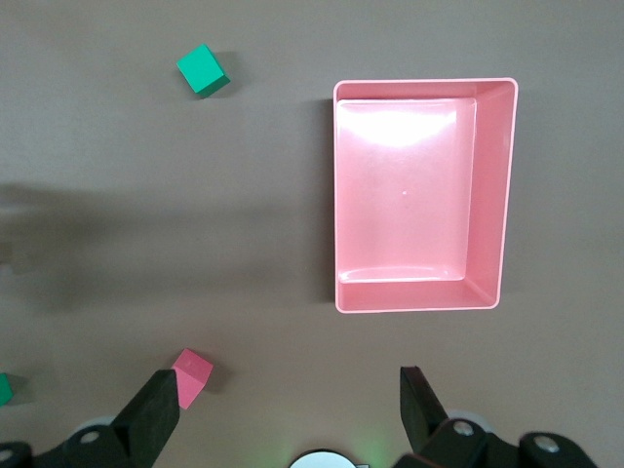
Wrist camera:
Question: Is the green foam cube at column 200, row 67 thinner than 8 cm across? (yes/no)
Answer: yes

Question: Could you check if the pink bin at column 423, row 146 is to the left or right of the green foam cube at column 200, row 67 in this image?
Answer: right

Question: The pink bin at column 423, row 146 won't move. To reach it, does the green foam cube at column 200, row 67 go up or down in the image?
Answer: down

